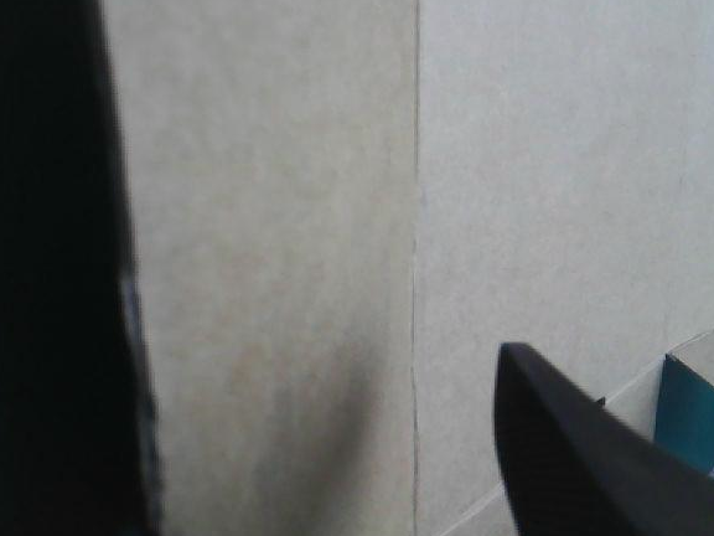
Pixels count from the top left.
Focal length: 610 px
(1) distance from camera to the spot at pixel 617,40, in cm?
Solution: around 21.3 cm
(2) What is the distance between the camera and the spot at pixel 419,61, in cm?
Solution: around 14.6 cm
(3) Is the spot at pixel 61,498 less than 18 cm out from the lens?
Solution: yes
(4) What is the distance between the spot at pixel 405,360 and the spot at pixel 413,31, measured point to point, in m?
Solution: around 0.087 m
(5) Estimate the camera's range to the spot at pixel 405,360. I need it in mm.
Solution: around 173 mm
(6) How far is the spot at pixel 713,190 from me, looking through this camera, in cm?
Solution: around 32.0 cm
